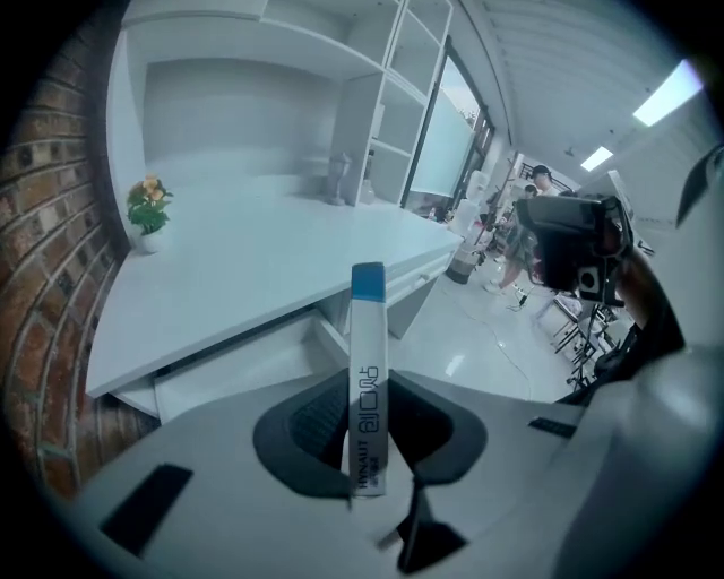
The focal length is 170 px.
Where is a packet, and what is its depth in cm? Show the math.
Location: (368, 373)
Opposite edges: (348, 379), (387, 380)
Apparent size = sqrt((387 - 348)^2 + (380 - 379)^2) = 39 px
Physical size ≈ 2.2 cm
Distance = focal length * physical size / apparent size = 170 * 2.2 / 39 = 9.6 cm
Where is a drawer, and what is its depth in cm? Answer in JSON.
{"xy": [250, 361], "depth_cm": 28.4}
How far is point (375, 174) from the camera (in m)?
0.801
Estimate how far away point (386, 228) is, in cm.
49.6
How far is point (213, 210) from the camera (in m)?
0.364
